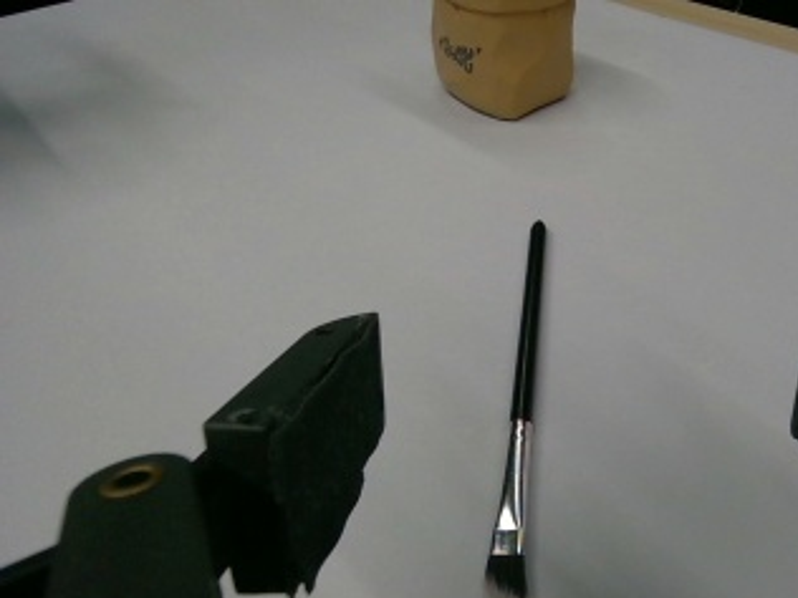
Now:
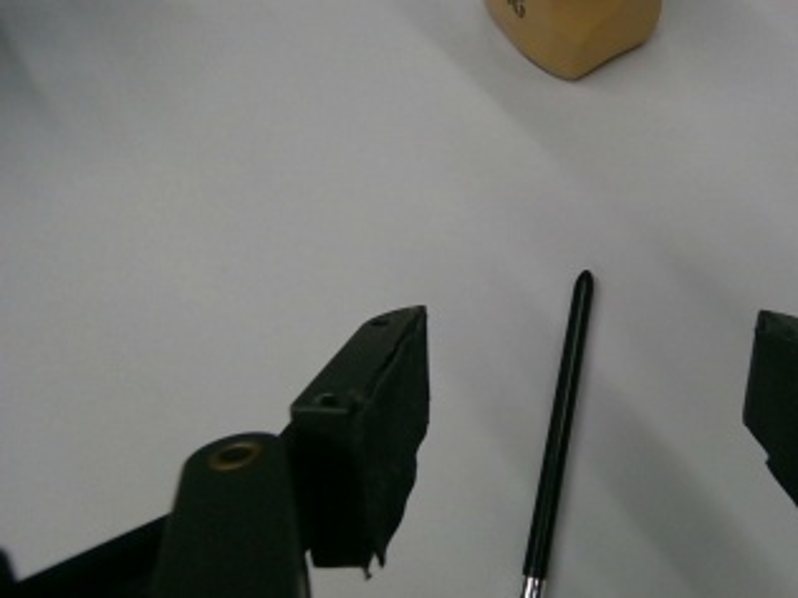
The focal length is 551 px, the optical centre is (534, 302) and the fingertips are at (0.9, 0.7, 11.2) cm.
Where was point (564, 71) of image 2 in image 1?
[506, 112]
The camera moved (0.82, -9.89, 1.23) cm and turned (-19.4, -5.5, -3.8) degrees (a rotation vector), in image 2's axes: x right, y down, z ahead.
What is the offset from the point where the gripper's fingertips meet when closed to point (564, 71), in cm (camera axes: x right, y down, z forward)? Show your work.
Same point in image 1: (506, 112)
Lens distortion: small
Corrected for the turn = (506, 112) rotated by (19.4, 5.5, 3.8) degrees = (582, -135)
Disparity in y = -135 - 71 = -206 px
Pixels from centre = -135 - 302 = -437 px
Depth = (focal length * move down - pixels from centre * move ahead) / disparity = (551 * (-9.89) - (-437) * 1.23) / (-206) = (-5449.39 - (-537.51)) / (-206) = -4911.88 / (-206) = 23.8 cm
Right of the camera = (x - centre x) * depth / focal length = (564 - 534) * 23.8 / 551 = 1.3 cm
Down from the camera = (y - centre y) * depth / focal length = (71 - 302) * 23.8 / 551 = -10.0 cm
From the fingertips = (right, down, depth) - fingertips = (1.3, -10.0, 23.8) - (0.9, 0.7, 11.2) = (0.4, -10.7, 12.6) cm
Is that point where the fingertips would close? no
